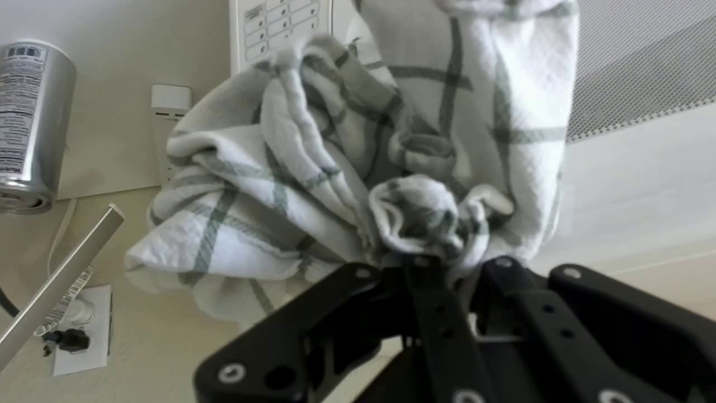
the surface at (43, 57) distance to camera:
39.2 cm
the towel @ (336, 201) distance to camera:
13.9 cm
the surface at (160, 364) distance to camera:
60.4 cm
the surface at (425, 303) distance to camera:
9.9 cm
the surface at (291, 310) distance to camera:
10.3 cm
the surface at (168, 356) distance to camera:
60.8 cm
